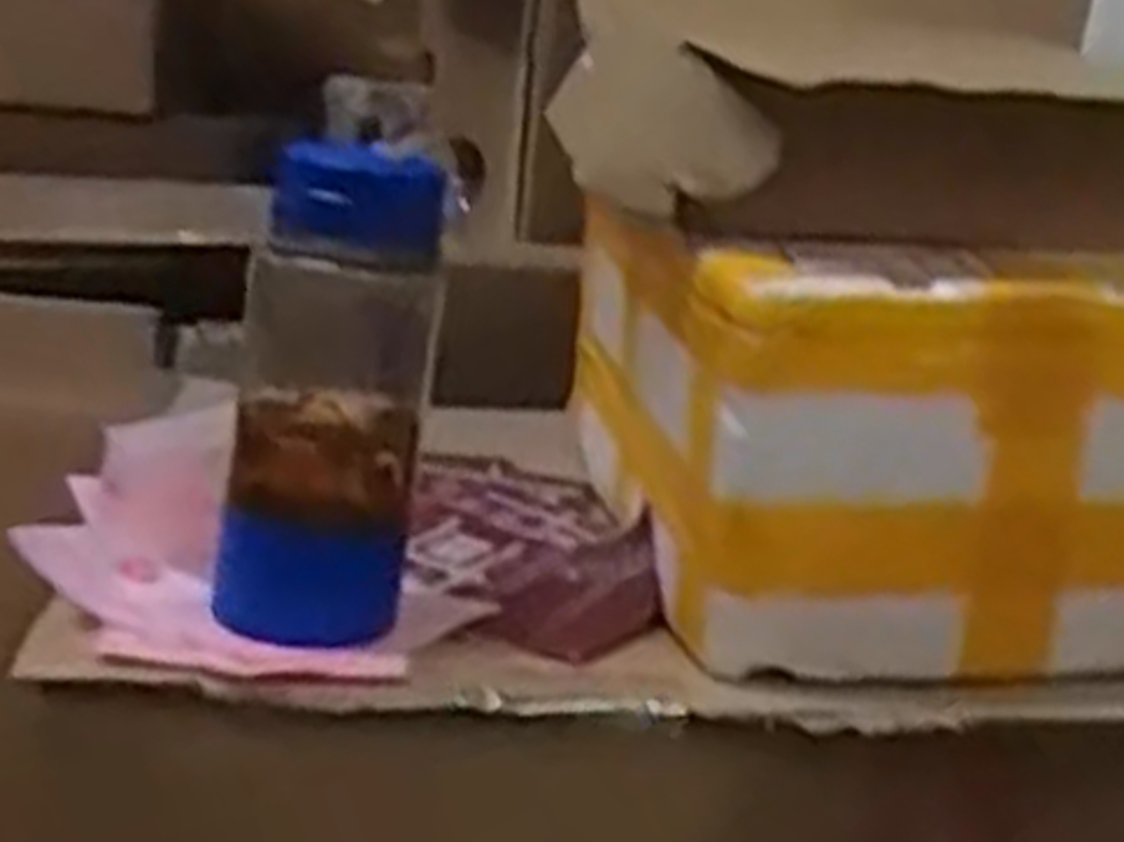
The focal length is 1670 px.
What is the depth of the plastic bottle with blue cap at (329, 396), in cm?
73.0
